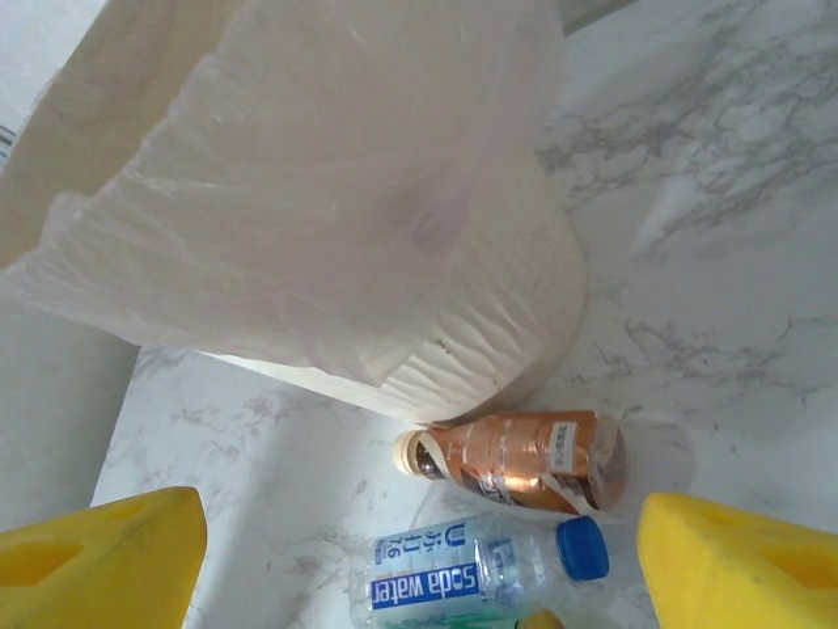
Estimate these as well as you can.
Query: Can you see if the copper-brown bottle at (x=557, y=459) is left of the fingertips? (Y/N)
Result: N.
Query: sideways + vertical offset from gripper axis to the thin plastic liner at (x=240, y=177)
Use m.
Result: To center the thin plastic liner at (x=240, y=177) on the tool axis, the gripper moves 0.054 m left and 0.046 m up.
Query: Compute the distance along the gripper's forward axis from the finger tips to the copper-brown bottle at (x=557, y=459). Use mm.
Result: The copper-brown bottle at (x=557, y=459) lies ahead of the gripper tips, along the gripper axis, by 157 mm.
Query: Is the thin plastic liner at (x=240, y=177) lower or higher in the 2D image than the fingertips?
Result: In the 2D image, the thin plastic liner at (x=240, y=177) appears higher than the fingertips.
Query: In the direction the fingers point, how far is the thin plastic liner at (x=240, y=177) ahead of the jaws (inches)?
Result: The axial distance from the jaws to the thin plastic liner at (x=240, y=177) is 3.3 in.
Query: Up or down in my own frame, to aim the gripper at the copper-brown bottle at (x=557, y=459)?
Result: In the gripper frame, pointing straight at the copper-brown bottle at (x=557, y=459) requires the gripper to move down.
